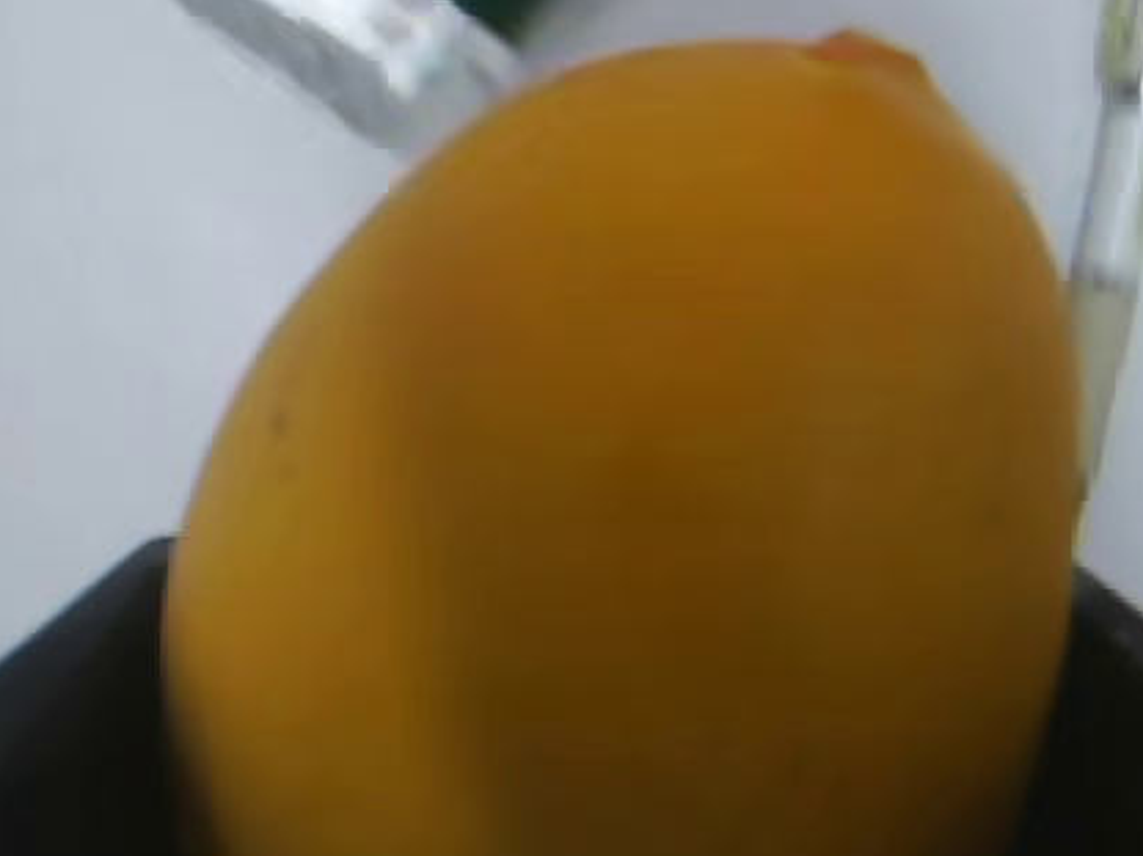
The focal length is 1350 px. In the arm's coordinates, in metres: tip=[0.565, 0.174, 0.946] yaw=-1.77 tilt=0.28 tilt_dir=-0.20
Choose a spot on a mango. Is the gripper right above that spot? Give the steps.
Mango: pixel (634, 521)
Going straight down, the gripper lands at: (596, 674)
Error right in the image ≈ 0.001 m
Error up in the image ≈ 0.024 m
Image right, in the arm's axes = (cos(yaw), sin(yaw)) = (cos(-1.77), sin(-1.77)) = (-0.198, -0.980)
Image up, in the arm's axes = (-sin(yaw), cos(yaw)) = (0.980, -0.198)
Move = error right · image right + error up · image up = 0.001 · (-0.198, -0.980) + 0.024 · (0.980, -0.198) = (0.023, -0.006) m
Target = tip + move = (0.565, 0.174) + (0.023, -0.006) = (0.588, 0.168) m
Distance to move = √(0.023² + (-0.006)²) = 0.024 m
Lined up (within 0.02 m)? 0.024 ≥ 0.02, so no
